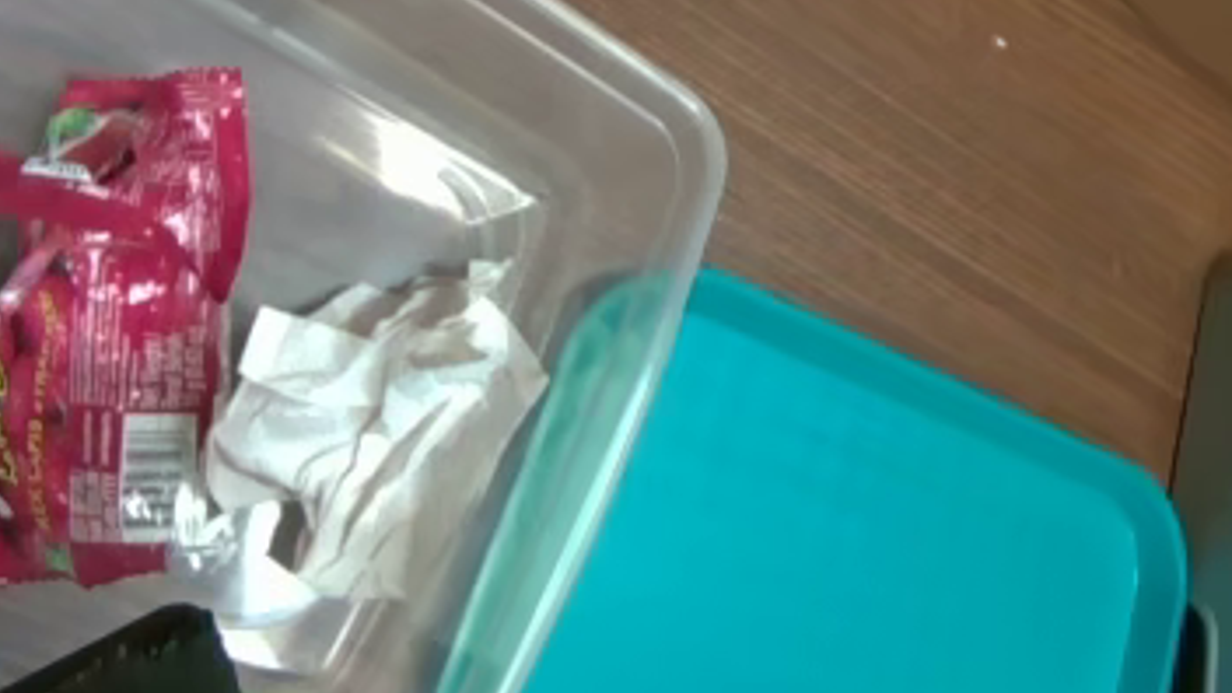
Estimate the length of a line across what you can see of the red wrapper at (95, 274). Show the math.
True size ~ 12.5 cm
Edges: (86, 586), (101, 83)
Size in the image = sqrt((101 - 86)**2 + (586 - 83)**2) = 503 px
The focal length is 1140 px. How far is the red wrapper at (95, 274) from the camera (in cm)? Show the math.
Depth = focal length * true size / size in the image = 1140 * 12.5 / 503 = 28.3 cm
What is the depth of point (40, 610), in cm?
28.7
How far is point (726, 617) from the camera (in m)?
0.393
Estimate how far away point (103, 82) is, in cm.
29.0
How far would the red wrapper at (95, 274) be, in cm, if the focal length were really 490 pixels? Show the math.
Depth = focal length * true size / size in the image = 490 * 12.5 / 503 = 12.2 cm
